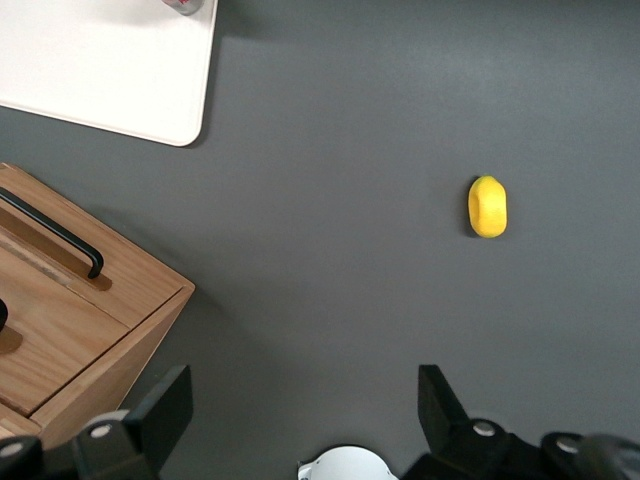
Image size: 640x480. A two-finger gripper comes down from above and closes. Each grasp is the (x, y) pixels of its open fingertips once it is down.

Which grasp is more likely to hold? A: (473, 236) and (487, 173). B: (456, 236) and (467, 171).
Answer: A

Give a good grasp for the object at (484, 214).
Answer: [[455, 207], [512, 210]]

